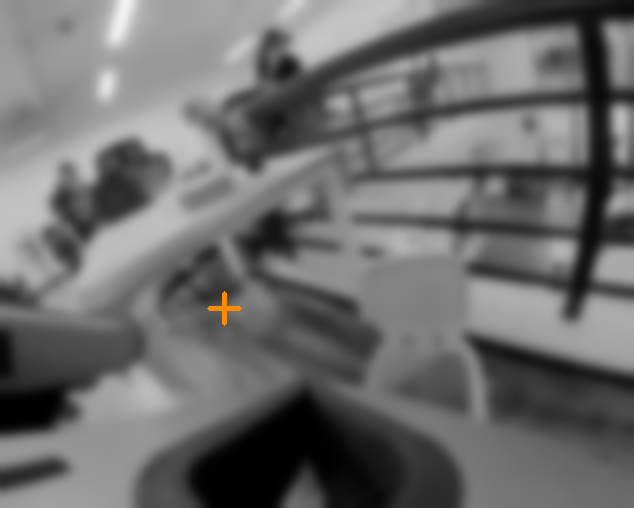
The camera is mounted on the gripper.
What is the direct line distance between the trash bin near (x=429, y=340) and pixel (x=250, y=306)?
122.6 cm
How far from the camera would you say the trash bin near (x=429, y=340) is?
53.4 cm
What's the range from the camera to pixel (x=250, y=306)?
157.5 cm
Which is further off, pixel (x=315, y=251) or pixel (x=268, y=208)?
pixel (x=315, y=251)
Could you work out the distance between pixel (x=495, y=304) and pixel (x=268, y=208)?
86.8 cm
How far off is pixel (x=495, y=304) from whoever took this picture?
89.3 cm
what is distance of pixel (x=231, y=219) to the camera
61.6 cm
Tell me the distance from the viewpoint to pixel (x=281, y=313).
142.9 cm
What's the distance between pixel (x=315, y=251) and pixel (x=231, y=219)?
110.2 cm
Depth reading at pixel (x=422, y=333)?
53.7 cm
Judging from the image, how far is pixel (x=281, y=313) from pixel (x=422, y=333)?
99.5 cm
